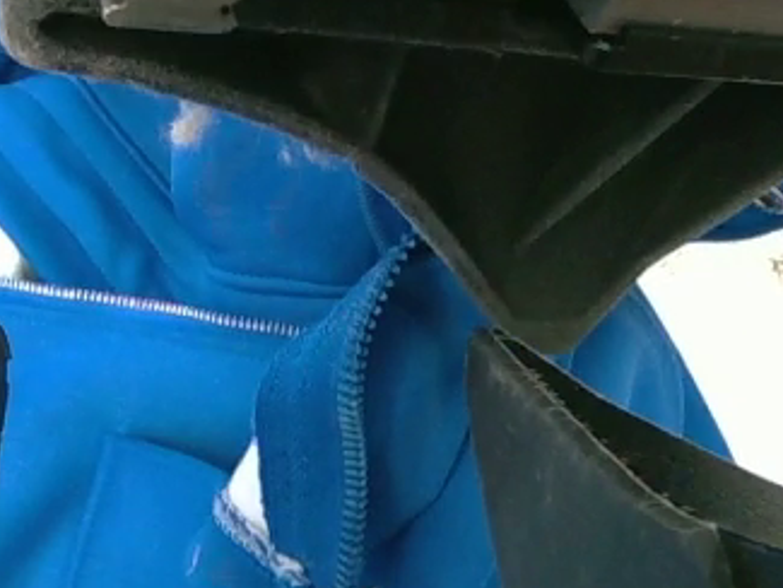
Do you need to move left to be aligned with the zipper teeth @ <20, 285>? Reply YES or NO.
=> YES.
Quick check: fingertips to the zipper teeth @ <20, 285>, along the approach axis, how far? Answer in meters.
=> Approx. 0.119 meters.
